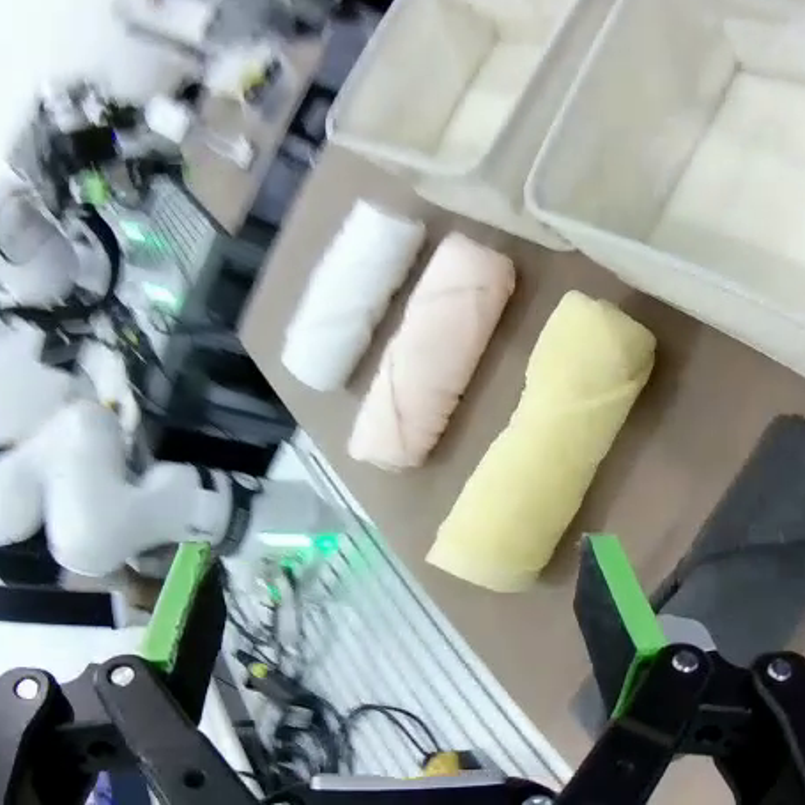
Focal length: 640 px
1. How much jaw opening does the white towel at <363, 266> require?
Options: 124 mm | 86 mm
86 mm
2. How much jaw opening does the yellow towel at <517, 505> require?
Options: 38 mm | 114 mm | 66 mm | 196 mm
66 mm
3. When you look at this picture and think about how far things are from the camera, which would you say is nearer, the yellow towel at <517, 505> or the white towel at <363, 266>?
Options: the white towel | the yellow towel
the yellow towel
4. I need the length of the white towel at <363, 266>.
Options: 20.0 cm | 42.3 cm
20.0 cm
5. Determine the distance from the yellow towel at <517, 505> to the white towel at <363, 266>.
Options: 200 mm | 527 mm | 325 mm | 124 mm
325 mm
